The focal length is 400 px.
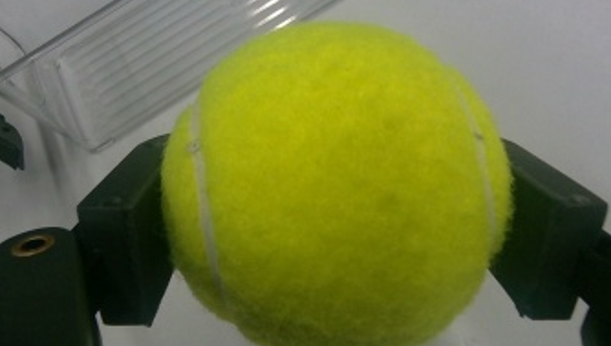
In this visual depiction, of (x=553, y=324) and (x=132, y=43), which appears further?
(x=132, y=43)

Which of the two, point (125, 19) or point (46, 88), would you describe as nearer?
point (46, 88)

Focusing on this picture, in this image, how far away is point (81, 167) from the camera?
23.0 cm

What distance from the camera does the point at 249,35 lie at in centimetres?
24.2

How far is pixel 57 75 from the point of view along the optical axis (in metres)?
0.258

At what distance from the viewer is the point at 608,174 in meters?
0.176

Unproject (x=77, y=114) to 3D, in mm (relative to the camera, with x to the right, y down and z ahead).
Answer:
(-142, -36, 242)

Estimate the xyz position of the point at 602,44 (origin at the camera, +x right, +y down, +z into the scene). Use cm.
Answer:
(14.8, -6.4, 20.0)

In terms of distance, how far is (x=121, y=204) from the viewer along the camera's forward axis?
0.216ft

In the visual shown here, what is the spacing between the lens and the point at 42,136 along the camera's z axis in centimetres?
24.5

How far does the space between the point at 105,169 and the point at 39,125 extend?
6.7 centimetres

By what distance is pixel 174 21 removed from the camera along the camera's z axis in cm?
25.9

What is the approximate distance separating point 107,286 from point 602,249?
0.089 metres

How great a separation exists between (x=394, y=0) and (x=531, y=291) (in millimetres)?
204

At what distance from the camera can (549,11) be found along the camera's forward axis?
0.702ft

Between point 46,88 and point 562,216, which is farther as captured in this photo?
point 46,88

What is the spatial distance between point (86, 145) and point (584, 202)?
24.1 centimetres

